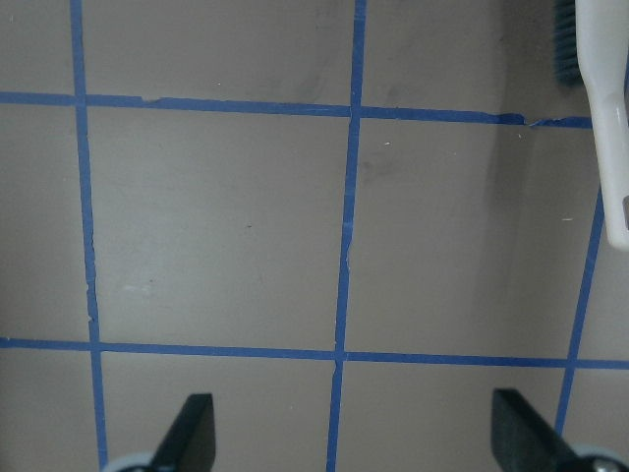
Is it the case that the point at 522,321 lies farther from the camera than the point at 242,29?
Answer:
Yes.
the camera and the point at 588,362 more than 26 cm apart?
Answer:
Yes.
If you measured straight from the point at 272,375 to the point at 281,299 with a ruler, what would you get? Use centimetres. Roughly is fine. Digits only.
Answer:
8
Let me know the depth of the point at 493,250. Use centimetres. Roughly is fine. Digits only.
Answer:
44
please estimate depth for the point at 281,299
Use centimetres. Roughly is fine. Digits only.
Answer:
45
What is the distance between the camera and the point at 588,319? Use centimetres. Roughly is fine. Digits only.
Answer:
46
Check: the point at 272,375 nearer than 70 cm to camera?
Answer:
Yes.
